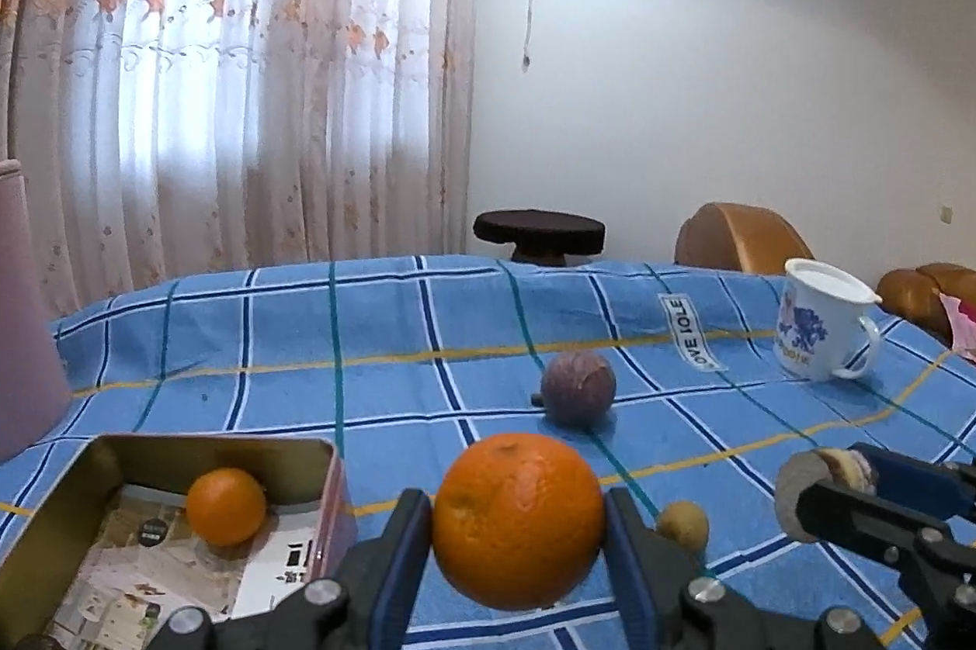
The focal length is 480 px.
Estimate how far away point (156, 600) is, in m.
0.15
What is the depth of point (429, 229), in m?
2.14
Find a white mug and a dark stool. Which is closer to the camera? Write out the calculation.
White mug: pixel (824, 307), depth ≈ 35.7 cm
Dark stool: pixel (543, 236), depth ≈ 199.1 cm
Depths: 35.7 < 199.1
Answer: white mug
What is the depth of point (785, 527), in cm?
14.1
